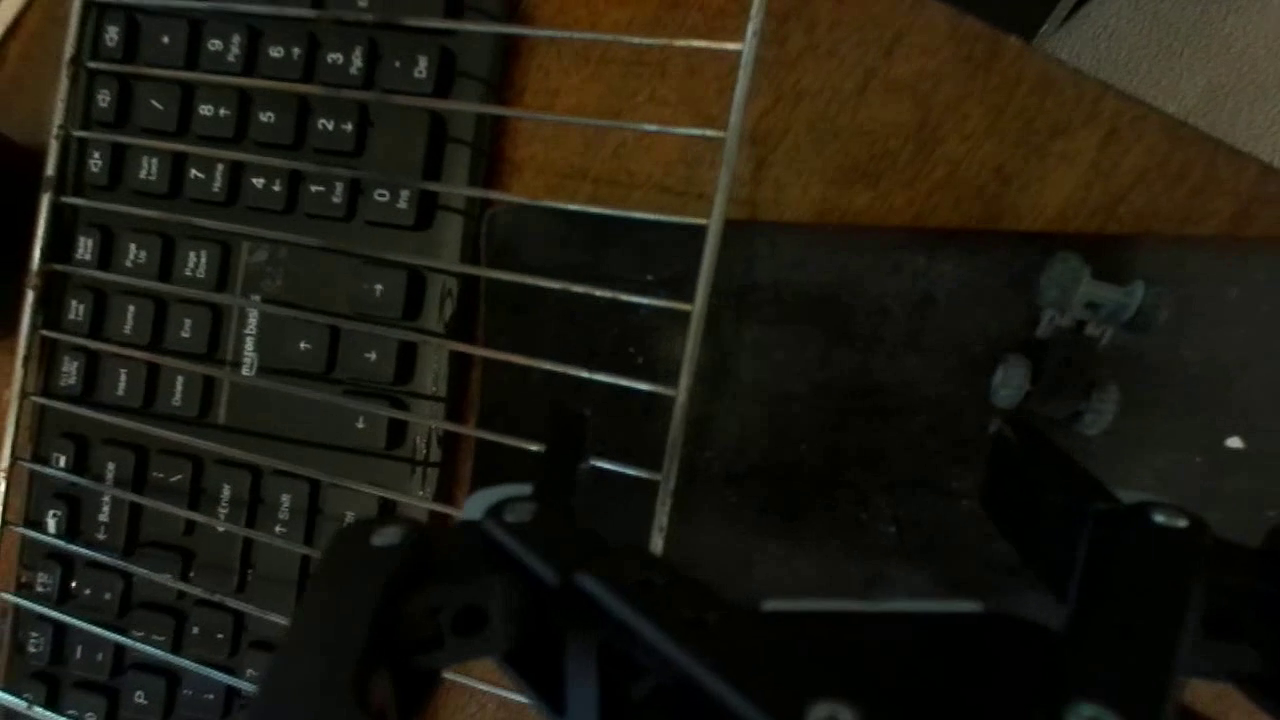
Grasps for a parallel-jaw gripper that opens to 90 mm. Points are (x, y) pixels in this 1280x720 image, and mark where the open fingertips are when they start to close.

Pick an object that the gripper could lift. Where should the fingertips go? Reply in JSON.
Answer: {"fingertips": [[932, 283], [1229, 360]]}

